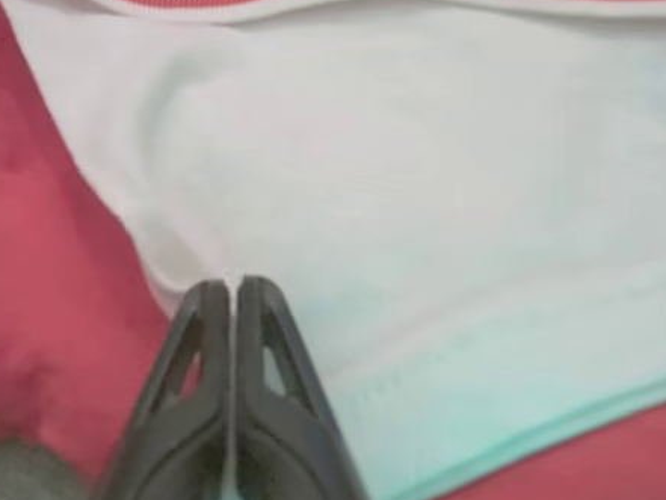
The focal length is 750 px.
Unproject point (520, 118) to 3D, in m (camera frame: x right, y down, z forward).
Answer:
(0.031, -0.022, 0.132)

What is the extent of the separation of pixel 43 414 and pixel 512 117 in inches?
3.55

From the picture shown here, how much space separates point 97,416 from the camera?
9.6cm

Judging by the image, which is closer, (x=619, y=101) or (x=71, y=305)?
(x=71, y=305)

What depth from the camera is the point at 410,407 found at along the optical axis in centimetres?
9.7

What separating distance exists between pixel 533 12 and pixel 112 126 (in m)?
0.082

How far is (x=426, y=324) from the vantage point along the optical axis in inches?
4.11

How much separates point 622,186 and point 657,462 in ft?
0.152

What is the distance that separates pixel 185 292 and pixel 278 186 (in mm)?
25

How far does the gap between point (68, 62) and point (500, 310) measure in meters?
0.087

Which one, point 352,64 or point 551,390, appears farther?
point 352,64

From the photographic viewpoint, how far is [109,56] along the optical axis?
0.133 metres

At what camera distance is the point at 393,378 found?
0.324 feet

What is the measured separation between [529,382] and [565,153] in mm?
45

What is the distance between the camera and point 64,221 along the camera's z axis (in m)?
0.119

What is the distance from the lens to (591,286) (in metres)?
0.112

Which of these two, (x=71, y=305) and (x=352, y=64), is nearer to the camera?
(x=71, y=305)

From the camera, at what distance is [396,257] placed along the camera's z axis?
11.1cm

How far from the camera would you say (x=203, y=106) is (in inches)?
5.07

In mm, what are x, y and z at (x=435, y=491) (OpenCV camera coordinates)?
(12, 29, 92)

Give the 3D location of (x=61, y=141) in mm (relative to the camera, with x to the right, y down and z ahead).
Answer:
(-49, -20, 131)
